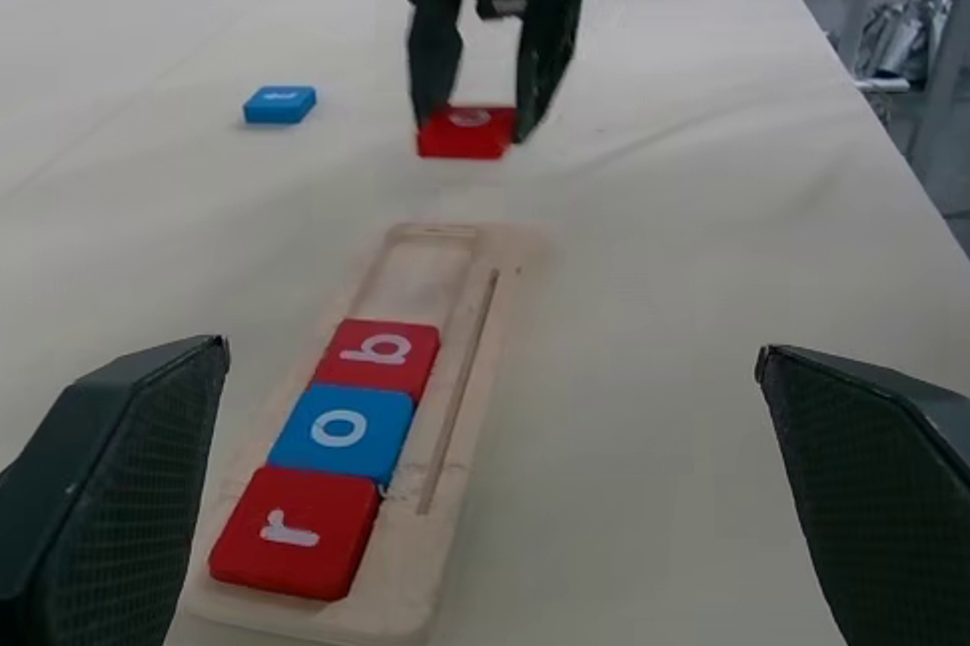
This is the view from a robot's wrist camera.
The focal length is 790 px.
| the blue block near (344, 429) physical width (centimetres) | 3.1 |
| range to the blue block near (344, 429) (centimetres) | 20.3 |
